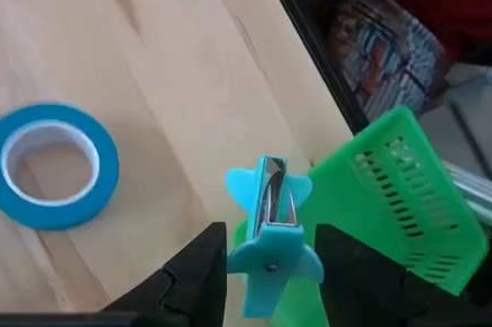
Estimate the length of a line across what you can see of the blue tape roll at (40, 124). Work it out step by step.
Actual span: about 6.5 cm
Edge pixels: (48, 104), (48, 229)
Apparent span = 229 - 104 = 125 px
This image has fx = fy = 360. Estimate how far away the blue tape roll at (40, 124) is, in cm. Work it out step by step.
Distance = focal length * actual span / apparent span = 360 * 6.5 / 125 = 18.7 cm
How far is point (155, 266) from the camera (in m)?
0.215
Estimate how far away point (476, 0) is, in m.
0.671
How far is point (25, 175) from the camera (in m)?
0.197
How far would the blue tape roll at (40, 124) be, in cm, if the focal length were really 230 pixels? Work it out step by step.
Distance = focal length * actual span / apparent span = 230 * 6.5 / 125 = 12.0 cm
